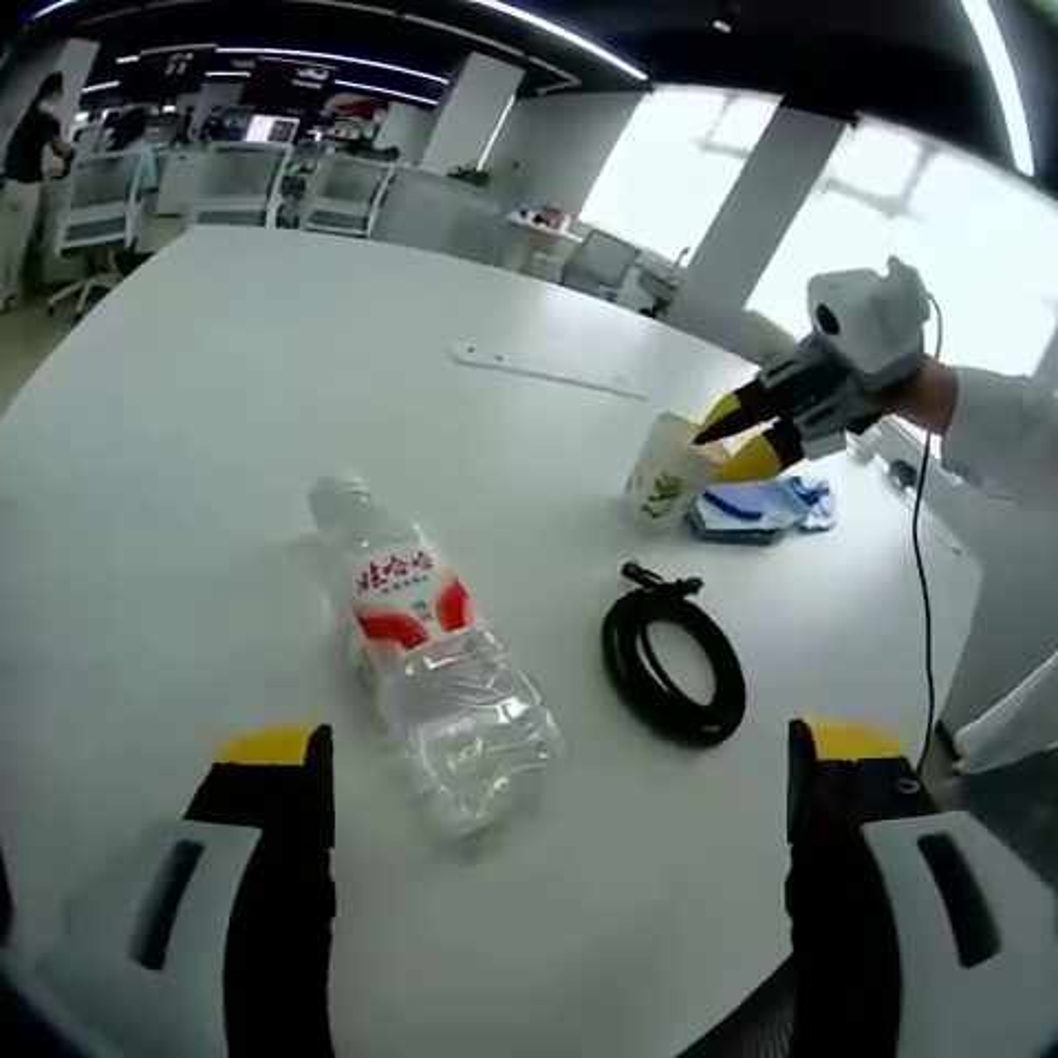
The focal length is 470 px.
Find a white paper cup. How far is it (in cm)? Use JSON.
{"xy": [675, 468], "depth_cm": 33.9}
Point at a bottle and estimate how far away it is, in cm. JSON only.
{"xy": [474, 732], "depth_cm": 15.4}
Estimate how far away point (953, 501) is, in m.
1.693
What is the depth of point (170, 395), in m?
0.249
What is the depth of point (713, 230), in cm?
276.8
